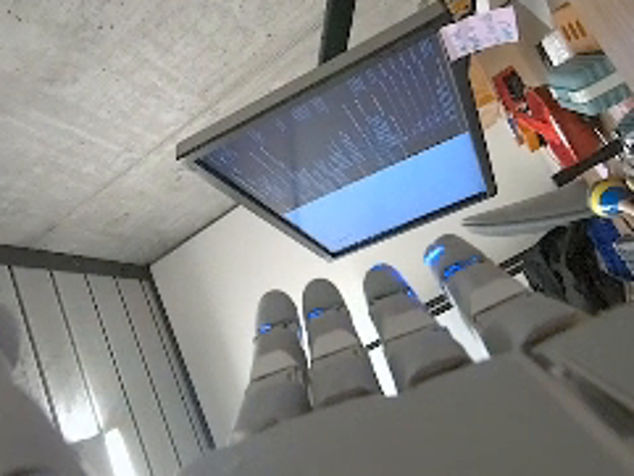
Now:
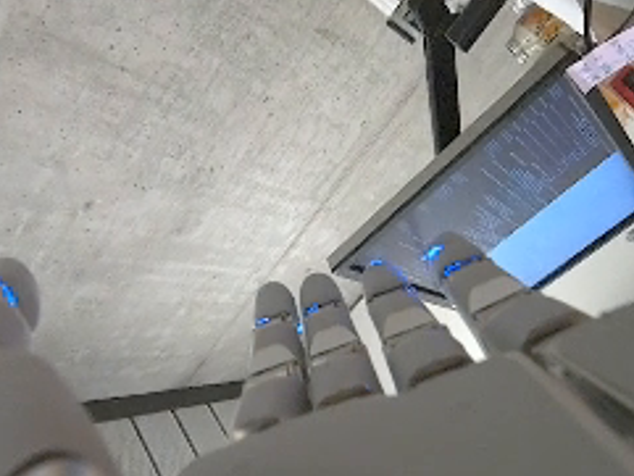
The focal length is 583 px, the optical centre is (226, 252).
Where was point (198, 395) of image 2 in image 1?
[43, 260]
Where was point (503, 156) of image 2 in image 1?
[365, 97]
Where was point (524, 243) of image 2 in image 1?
[367, 195]
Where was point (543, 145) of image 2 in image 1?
[403, 100]
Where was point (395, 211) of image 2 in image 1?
[251, 118]
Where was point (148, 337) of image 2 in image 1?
out of view
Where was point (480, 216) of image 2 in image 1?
[332, 153]
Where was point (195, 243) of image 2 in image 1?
[68, 100]
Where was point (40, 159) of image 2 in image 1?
out of view
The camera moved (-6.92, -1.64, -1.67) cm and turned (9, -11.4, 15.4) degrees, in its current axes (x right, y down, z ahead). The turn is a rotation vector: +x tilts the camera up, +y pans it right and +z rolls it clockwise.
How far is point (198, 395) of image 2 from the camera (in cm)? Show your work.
In image 1: (43, 260)
Lens distortion: small, but non-square pixels can throw off triangulation
Depth ≈ 228.3 cm
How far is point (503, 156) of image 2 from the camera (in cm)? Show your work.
In image 1: (365, 97)
Lens distortion: small, but non-square pixels can throw off triangulation
Depth ≈ 74.3 cm
